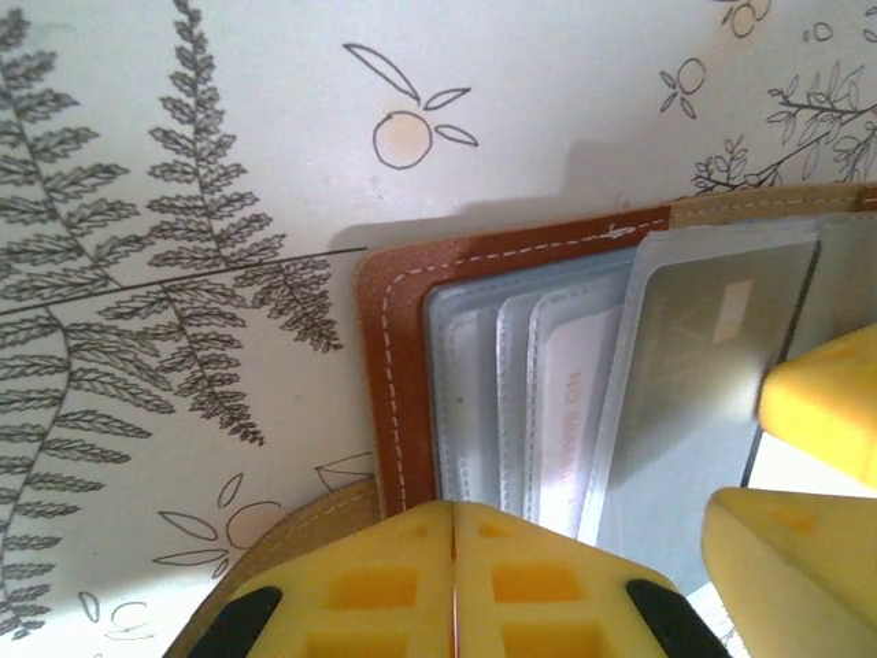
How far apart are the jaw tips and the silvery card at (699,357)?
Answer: approximately 5.4 cm
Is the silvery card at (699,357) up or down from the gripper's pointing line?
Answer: up
